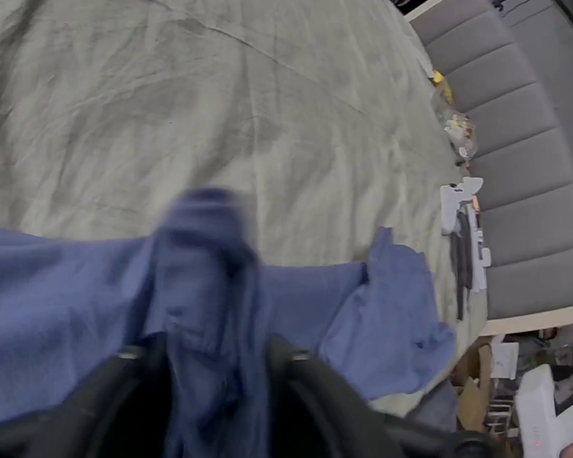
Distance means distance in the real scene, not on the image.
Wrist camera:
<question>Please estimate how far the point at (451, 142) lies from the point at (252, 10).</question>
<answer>Roughly 69.1 cm in a straight line.</answer>
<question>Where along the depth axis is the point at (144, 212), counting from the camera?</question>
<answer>It's 14.3 cm away.</answer>
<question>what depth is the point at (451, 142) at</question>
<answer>Maybe 74.2 cm.</answer>
